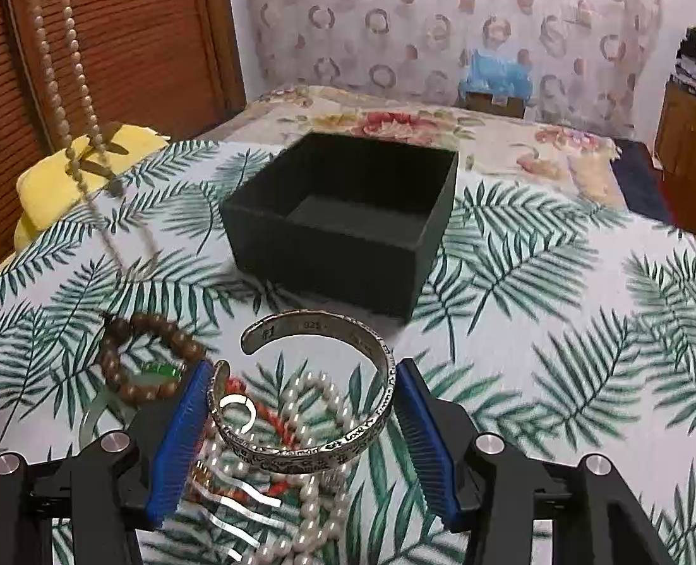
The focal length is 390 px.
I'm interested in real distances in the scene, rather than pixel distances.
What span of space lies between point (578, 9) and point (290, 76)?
5.586ft

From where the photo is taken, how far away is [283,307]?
0.24 metres

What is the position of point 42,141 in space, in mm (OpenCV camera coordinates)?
(-741, -349, 692)

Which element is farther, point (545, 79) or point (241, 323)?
point (545, 79)

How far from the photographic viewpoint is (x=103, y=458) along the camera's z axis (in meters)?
0.06

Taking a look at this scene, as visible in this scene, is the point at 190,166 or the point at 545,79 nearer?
the point at 190,166

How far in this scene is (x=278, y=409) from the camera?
0.630ft

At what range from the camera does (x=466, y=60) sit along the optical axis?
174.1 cm

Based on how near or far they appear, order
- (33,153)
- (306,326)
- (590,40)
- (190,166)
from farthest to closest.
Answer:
(590,40) → (33,153) → (190,166) → (306,326)

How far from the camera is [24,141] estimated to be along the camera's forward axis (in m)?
0.65

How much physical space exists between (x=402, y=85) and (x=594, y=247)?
1.97 m

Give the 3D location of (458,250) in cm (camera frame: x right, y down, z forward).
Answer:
(8.2, -2.3, 27.8)

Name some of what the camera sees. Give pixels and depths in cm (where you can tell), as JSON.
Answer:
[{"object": "silver cuff bangle", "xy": [324, 401]}, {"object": "brown wooden bead bracelet", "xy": [144, 356]}, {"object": "palm-leaf cloth", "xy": [589, 350], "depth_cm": 20.5}, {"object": "open black box", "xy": [343, 218]}, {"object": "necklace", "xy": [78, 98]}]

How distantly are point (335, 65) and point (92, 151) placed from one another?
1713mm

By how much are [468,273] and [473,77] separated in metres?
1.89

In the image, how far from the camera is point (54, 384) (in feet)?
0.65

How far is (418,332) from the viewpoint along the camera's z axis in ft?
0.74

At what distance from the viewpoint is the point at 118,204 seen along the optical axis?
362 millimetres
